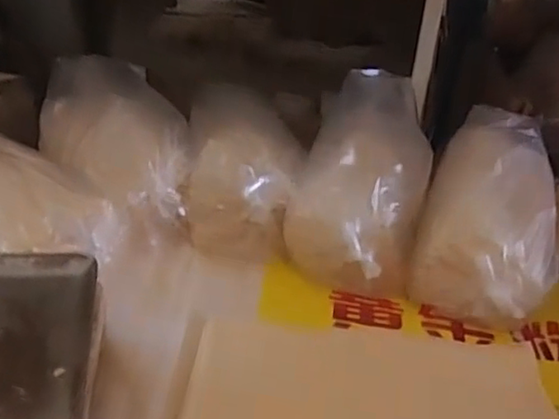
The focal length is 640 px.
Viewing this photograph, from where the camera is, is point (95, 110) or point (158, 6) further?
point (158, 6)

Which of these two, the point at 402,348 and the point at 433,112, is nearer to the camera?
the point at 402,348

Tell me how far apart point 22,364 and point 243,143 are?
0.38 meters

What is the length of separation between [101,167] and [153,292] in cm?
16.2

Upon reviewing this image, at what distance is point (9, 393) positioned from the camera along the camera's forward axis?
452 mm

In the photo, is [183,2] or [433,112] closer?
[433,112]

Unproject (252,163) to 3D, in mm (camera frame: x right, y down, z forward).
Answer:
(-32, -54, 759)

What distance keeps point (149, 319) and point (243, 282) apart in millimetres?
119

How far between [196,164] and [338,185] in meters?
0.17

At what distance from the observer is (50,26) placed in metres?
1.43

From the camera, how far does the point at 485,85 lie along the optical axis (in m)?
1.16

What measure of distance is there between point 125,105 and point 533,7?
0.80 m

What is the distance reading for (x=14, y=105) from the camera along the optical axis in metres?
1.06

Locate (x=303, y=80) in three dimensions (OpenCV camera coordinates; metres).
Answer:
(0.057, -0.305, 1.511)

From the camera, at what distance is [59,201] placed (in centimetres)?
61.4

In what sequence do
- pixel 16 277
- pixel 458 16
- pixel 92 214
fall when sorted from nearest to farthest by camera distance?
pixel 16 277, pixel 92 214, pixel 458 16

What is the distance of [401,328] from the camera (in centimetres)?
68.6

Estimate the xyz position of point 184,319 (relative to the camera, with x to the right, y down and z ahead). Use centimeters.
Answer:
(-9.9, 11.5, 66.5)

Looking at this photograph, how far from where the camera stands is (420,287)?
0.71 metres

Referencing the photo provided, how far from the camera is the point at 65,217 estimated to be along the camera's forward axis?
0.61m

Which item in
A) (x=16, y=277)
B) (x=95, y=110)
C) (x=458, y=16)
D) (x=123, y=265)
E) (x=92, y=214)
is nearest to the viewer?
(x=16, y=277)

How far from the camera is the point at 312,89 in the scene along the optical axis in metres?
1.46

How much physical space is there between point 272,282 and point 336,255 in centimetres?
8.1
